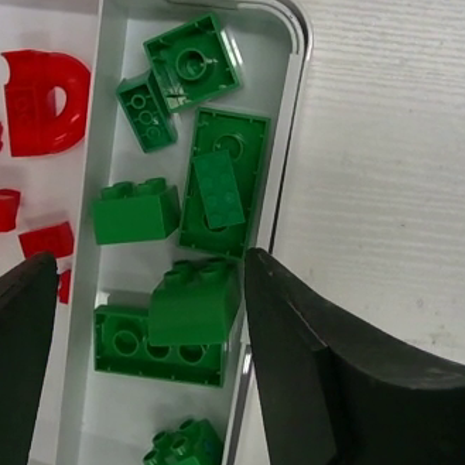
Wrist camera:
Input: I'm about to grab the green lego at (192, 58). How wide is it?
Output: Close to 3.5 cm.
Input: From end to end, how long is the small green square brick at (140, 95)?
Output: About 3.4 cm, I think.
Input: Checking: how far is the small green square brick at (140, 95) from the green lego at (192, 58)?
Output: It comes to 2.7 cm.
